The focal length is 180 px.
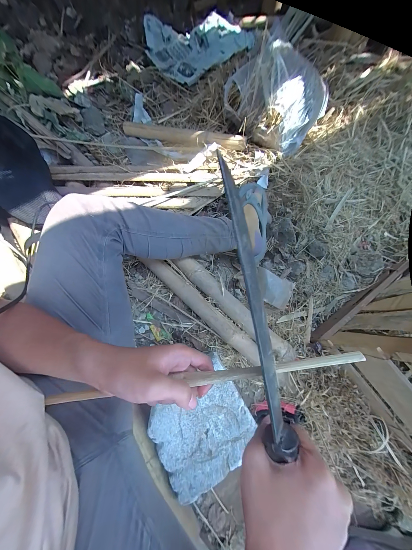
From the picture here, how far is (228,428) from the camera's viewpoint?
0.374m

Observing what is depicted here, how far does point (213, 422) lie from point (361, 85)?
45.02 inches

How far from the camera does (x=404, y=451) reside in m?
0.406

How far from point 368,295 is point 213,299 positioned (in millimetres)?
426

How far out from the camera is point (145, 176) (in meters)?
0.574

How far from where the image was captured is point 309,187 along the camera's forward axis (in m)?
0.610

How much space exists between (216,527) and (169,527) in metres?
0.285

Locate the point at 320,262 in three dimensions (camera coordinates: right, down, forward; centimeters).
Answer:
(36.8, -3.9, 59.4)

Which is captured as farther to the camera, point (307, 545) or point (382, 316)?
point (382, 316)

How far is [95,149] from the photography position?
0.609 meters

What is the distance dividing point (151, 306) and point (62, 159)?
53.4 centimetres

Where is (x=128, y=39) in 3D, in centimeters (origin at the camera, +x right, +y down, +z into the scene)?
(-36.6, -111.4, 87.4)

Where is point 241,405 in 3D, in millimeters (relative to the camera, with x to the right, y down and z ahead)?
(74, 272, 383)

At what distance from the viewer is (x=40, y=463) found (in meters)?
0.197

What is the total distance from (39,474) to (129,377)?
0.486 feet

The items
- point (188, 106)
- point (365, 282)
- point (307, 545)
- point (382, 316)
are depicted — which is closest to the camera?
point (307, 545)

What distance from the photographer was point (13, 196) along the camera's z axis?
1.488ft

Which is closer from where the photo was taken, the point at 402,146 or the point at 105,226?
the point at 105,226

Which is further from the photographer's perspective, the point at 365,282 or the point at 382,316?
the point at 365,282

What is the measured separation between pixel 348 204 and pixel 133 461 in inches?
33.52

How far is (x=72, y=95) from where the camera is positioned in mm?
744

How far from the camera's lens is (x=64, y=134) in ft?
2.020

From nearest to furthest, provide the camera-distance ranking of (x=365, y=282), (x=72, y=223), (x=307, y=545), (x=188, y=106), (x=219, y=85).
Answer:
(x=307, y=545) < (x=72, y=223) < (x=365, y=282) < (x=219, y=85) < (x=188, y=106)
